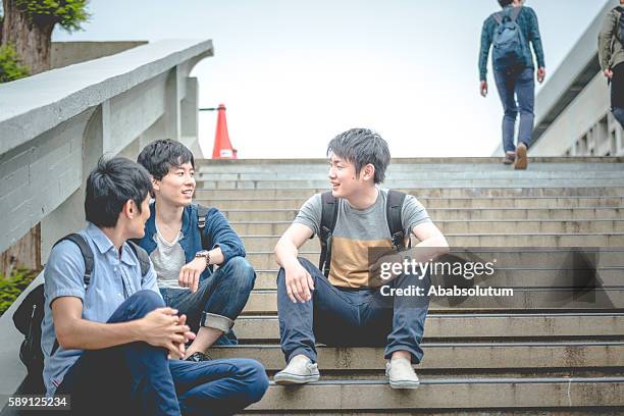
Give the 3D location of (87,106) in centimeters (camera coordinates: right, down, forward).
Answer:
(-116, -52, 460)

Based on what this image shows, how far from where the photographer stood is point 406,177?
7.90 meters

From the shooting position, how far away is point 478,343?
409cm

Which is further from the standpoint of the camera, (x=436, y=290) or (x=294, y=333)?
(x=436, y=290)

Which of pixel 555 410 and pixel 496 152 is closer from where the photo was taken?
pixel 555 410

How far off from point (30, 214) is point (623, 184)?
5.23 m

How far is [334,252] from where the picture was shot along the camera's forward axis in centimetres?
406

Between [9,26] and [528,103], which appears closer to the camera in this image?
[9,26]

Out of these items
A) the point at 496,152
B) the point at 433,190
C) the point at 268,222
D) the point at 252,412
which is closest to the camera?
the point at 252,412

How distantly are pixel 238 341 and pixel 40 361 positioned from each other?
1131 mm

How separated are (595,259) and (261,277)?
1895mm

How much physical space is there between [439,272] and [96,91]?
2076 millimetres

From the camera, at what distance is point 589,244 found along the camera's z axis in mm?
5570

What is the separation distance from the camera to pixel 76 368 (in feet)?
9.55

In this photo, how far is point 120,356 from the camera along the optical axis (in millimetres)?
2889

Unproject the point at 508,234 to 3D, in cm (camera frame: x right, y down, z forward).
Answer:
(128, 17, 585)

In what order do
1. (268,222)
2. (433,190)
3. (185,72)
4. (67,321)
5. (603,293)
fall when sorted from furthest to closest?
(185,72) → (433,190) → (268,222) → (603,293) → (67,321)

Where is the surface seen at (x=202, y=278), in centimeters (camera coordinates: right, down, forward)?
(-49, 32, 400)

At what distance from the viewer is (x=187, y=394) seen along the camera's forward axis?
3.10 m

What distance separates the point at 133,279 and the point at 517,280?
237 centimetres

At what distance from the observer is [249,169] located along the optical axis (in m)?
8.42

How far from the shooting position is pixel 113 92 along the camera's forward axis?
526cm

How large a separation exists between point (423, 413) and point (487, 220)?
263 cm
